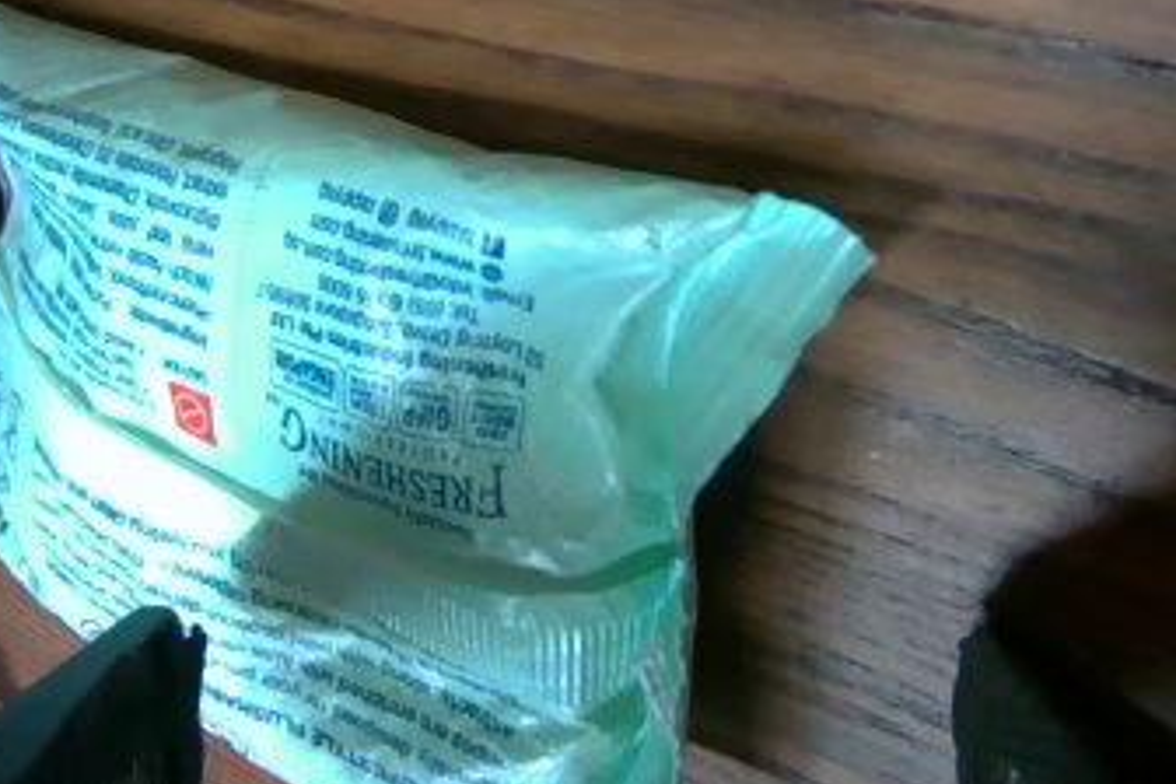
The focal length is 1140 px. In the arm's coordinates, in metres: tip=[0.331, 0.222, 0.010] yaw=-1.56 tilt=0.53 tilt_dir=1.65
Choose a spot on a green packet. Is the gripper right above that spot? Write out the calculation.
Green packet: pixel (365, 365)
Where the gripper would land: (606, 674)
Error right in the image ≈ -0.023 m
Error up in the image ≈ 0.023 m
Image right, in the arm's axes = (cos(yaw), sin(yaw)) = (cos(-1.56), sin(-1.56)) = (0.011, -1.000)
Image up, in the arm's axes = (-sin(yaw), cos(yaw)) = (1.000, 0.011)
Move = error right × image right + error up × image up = -0.023 × (0.011, -1.000) + 0.023 × (1.000, 0.011) = (0.023, 0.023) m
Target = tip + move = (0.331, 0.222) + (0.023, 0.023) = (0.354, 0.245) m
Distance to move = √(0.023² + 0.023²) = 0.033 m
Lined up (within 0.02 m)? 0.033 ≥ 0.02, so no
